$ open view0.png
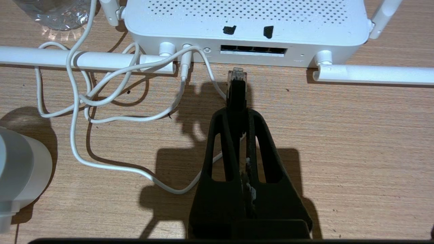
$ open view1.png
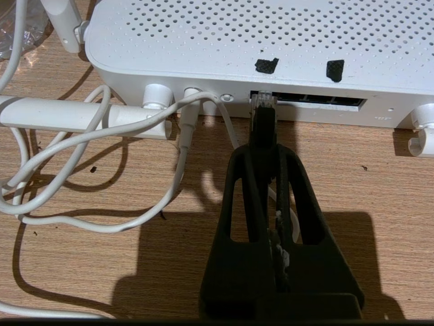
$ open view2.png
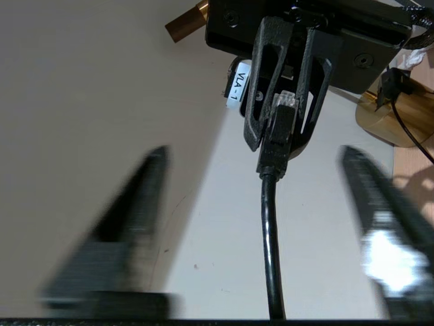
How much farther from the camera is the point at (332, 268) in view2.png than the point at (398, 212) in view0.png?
31.7 cm
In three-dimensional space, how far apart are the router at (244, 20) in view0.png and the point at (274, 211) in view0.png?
approx. 15.6 cm
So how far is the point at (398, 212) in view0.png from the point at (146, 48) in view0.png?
approx. 25.0 cm
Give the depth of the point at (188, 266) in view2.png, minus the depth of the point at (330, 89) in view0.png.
22.7 cm
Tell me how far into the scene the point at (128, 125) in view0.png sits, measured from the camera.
approx. 18.9 cm
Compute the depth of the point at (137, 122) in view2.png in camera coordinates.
approx. 49.8 cm
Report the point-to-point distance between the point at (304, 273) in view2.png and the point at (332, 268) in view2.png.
approx. 5.4 cm
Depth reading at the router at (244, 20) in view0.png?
approx. 18.0 cm
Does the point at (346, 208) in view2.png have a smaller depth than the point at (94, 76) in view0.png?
no
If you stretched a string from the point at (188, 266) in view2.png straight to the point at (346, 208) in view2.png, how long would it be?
approx. 31.3 cm
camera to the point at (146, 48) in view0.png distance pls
approx. 19.7 cm
